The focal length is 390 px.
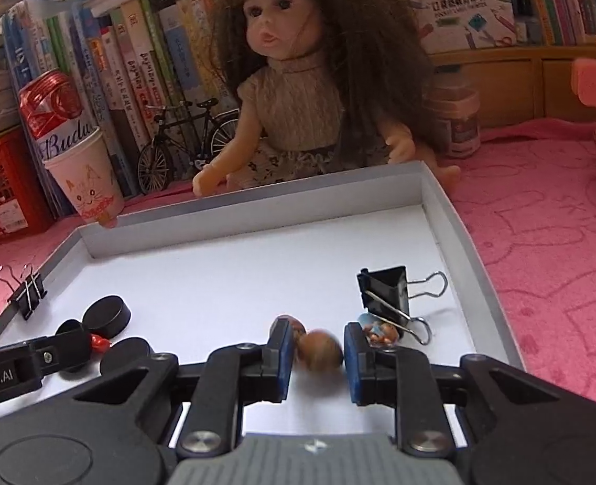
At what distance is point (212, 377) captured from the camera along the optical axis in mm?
81

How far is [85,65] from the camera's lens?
39.1cm

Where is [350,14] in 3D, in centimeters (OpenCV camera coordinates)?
(3.7, -16.6, 24.9)

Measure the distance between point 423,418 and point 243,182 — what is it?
11.41 inches

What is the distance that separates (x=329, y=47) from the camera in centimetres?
27.6

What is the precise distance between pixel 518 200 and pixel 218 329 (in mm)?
224

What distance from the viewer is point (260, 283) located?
24.2cm

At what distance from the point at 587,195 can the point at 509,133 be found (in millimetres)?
132

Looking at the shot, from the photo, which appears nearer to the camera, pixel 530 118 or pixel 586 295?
pixel 586 295

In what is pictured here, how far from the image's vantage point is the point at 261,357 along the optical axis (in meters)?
0.10

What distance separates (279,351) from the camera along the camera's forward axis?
0.10 m

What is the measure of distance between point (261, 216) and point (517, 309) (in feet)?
0.62

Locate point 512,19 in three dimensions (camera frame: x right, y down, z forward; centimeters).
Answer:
(21.6, -22.8, 30.7)

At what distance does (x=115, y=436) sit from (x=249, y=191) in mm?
244

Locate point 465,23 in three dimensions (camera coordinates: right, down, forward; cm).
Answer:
(16.4, -21.8, 32.0)

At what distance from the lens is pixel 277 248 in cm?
27.0

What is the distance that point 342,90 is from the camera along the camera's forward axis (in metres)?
0.29

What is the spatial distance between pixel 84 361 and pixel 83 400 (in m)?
0.16

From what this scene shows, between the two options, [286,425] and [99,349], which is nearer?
[286,425]

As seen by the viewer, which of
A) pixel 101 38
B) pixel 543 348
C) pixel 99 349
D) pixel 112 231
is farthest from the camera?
pixel 101 38

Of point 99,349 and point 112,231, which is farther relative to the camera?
point 112,231

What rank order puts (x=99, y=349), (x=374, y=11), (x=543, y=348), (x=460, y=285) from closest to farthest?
(x=543, y=348) < (x=460, y=285) < (x=99, y=349) < (x=374, y=11)

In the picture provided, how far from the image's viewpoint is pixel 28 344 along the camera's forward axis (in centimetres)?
16.2
